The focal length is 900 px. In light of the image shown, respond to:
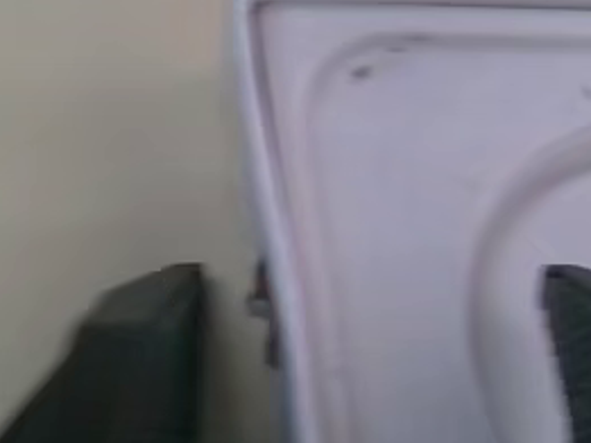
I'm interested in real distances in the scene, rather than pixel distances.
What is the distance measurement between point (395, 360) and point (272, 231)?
0.066 ft

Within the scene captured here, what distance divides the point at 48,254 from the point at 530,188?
6.2cm

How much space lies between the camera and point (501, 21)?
0.12 metres

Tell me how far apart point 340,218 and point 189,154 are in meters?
0.02

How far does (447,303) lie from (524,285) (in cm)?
1.5

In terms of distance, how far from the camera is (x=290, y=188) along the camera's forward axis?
106 mm

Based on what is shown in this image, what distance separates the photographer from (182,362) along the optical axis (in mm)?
83

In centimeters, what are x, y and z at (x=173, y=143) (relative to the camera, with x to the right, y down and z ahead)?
(-1.5, -0.9, 10.8)

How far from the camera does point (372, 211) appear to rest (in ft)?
0.35

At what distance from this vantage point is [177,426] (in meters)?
0.08

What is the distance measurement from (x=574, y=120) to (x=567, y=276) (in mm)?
33

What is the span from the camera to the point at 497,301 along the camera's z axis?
10.9 centimetres

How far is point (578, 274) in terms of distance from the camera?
0.307 ft

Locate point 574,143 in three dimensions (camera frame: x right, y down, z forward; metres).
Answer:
(0.037, -0.010, 0.119)

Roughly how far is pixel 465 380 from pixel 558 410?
0.045 feet

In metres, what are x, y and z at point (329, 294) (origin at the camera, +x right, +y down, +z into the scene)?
(0.004, 0.008, 0.100)

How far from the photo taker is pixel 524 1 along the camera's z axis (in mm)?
122

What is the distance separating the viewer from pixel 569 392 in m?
0.09
